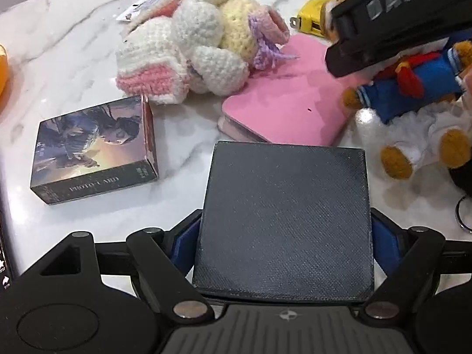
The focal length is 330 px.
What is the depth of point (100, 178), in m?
0.179
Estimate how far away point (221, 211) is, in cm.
11.8
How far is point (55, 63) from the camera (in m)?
0.268
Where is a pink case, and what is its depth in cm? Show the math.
Location: (290, 103)
Edges: (266, 71), (334, 139)
Apparent size = sqrt((334 - 266)^2 + (139 - 71)^2) = 96 px
True size: about 7.0 cm
Depth = focal length * true size / apparent size = 330 * 7.0 / 96 = 24.1 cm
